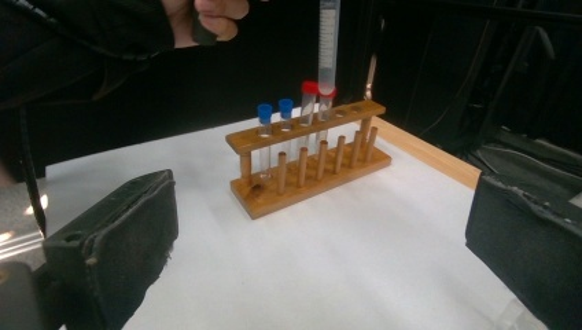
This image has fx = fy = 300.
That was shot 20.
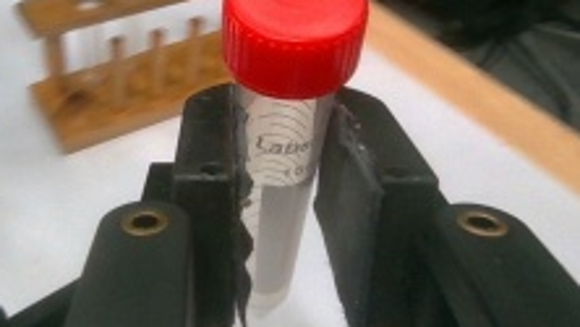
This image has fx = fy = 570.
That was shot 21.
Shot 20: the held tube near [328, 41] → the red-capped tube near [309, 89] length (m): 0.110
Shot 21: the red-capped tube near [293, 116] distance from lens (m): 0.078
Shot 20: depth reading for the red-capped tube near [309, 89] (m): 0.365
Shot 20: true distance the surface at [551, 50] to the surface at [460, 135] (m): 0.521
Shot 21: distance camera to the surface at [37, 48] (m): 0.449
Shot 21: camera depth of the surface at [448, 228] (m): 0.071
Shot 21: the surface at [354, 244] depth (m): 0.084
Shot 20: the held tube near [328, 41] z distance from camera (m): 0.256
